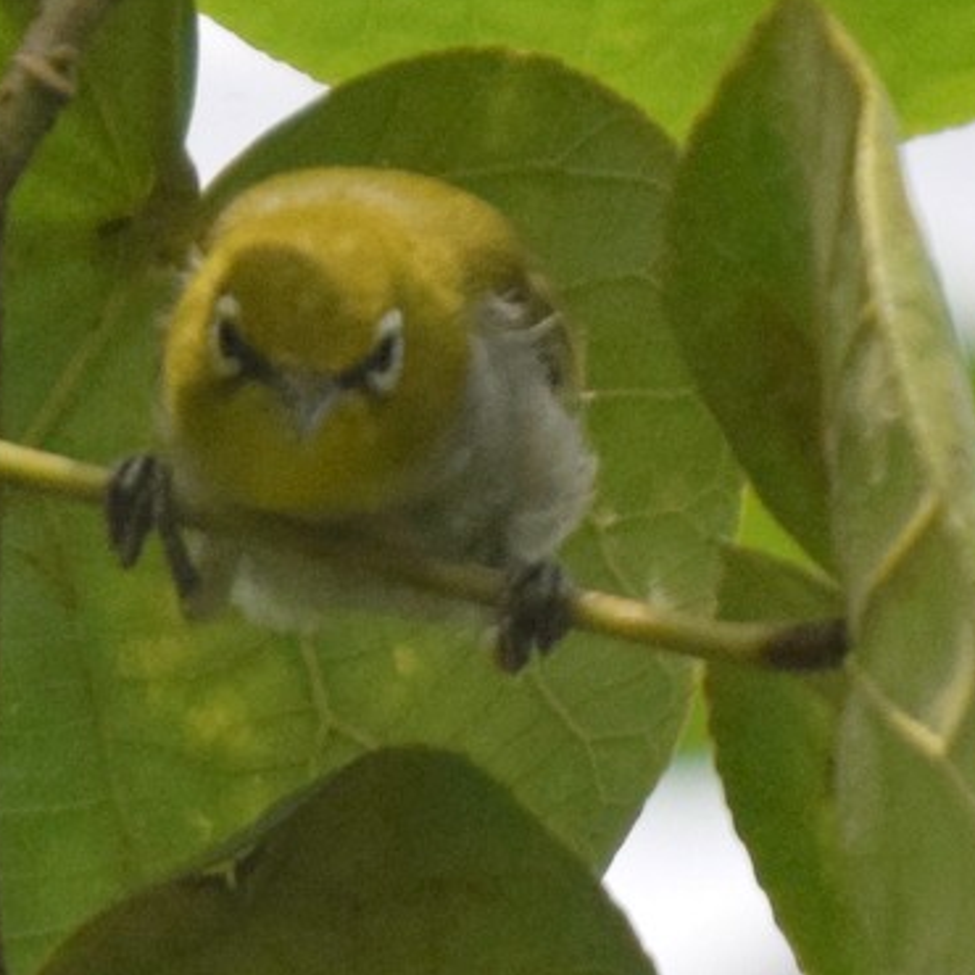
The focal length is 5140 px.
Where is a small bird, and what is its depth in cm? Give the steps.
Location: (362, 409)
Edges: (341, 167), (383, 610)
Size in pixels = √((383 − 341)² + (610 − 167)²) = 445 px
True size ≈ 5.5 cm
Distance from the camera = focal length × true size ÷ size in pixels = 5140 × 5.5 ÷ 445 = 63.5 cm
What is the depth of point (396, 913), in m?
0.492
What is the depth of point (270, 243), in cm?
62.4
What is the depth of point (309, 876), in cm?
49.5
